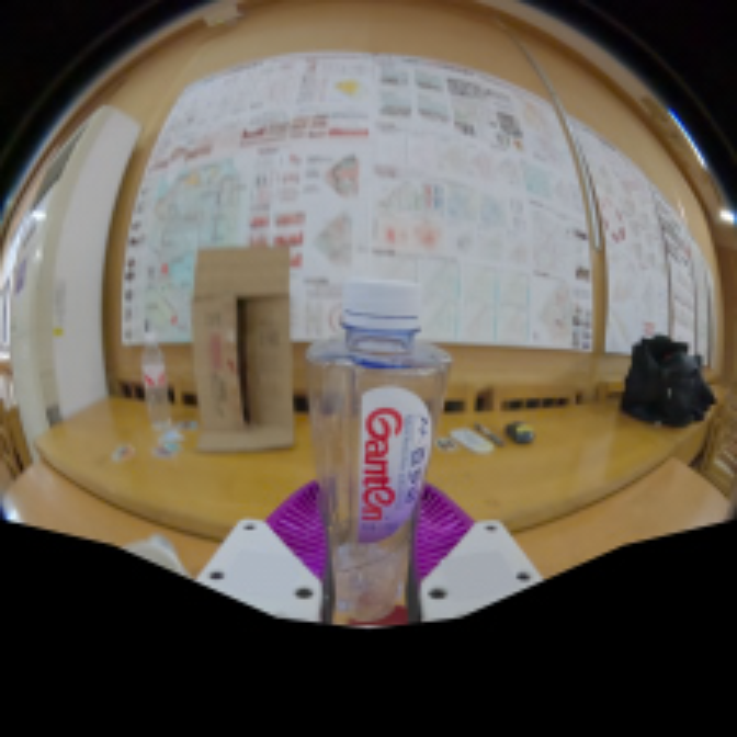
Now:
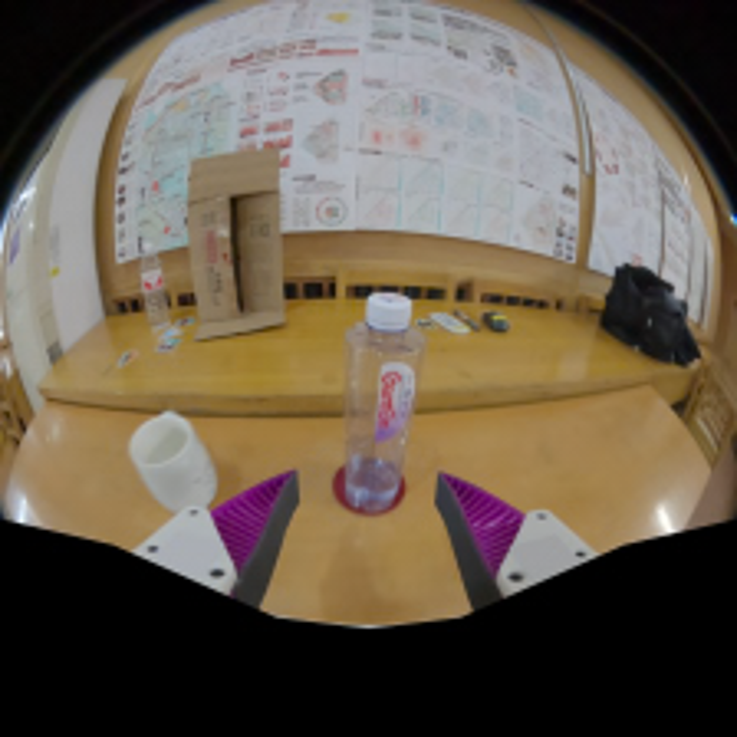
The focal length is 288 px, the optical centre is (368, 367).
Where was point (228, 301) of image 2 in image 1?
[233, 412]
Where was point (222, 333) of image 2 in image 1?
[224, 448]
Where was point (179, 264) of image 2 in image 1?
[184, 360]
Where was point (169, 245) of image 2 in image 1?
[175, 337]
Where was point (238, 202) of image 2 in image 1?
[246, 304]
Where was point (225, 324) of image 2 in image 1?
[229, 436]
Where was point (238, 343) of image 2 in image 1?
[242, 462]
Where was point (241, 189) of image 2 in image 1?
[249, 290]
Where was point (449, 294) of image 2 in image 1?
[468, 406]
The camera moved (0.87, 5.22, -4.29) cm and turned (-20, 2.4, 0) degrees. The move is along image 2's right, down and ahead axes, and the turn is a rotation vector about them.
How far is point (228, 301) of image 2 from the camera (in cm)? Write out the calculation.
Same point in image 1: (233, 412)
Lens distortion: too large to triangulate
Estimated depth ≈ 59.3 cm
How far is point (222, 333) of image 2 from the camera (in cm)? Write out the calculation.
Same point in image 1: (224, 448)
Lens distortion: too large to triangulate
Estimated depth ≈ 55.5 cm
